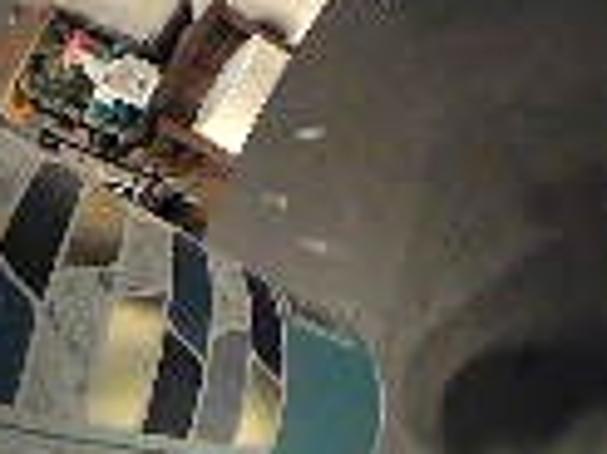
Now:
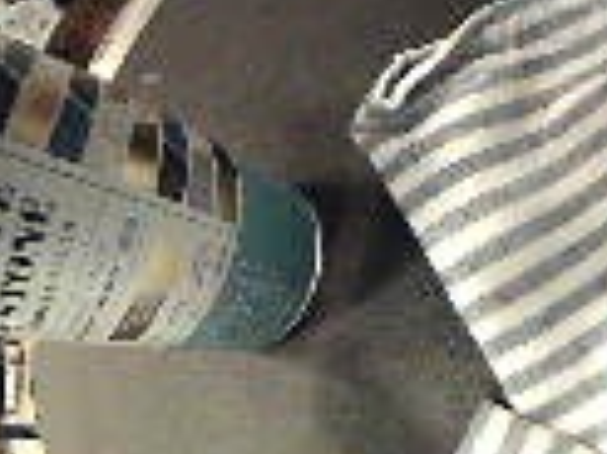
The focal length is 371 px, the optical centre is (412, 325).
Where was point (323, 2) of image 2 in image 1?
[512, 67]
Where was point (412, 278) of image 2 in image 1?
out of view
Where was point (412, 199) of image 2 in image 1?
out of view
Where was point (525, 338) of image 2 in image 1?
out of view
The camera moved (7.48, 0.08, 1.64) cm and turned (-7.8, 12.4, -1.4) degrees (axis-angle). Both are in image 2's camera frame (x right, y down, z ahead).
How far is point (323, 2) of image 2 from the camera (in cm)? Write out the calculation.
In image 1: (512, 67)
Lens distortion: too large to triangulate
Depth: about 16.3 cm
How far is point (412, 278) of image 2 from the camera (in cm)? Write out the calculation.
In image 1: out of view, so can't triangulate
Depth: about 12.3 cm
